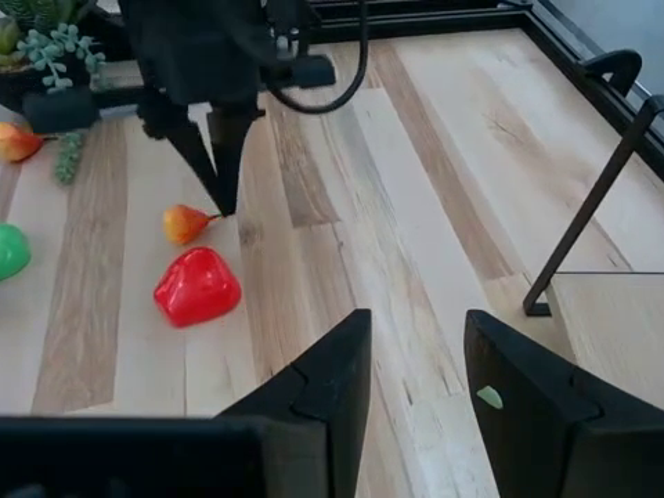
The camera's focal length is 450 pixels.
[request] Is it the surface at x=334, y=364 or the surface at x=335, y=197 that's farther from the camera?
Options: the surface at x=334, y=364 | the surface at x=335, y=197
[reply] the surface at x=335, y=197
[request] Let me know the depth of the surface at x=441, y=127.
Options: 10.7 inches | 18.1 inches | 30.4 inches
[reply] 18.1 inches
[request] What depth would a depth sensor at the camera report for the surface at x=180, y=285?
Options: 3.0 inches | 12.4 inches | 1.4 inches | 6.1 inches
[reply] 12.4 inches
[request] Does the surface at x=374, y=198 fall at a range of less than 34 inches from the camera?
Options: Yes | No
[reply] Yes
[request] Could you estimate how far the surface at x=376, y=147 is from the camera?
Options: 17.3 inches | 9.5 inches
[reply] 17.3 inches
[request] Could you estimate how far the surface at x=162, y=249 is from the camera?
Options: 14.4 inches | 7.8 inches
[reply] 14.4 inches
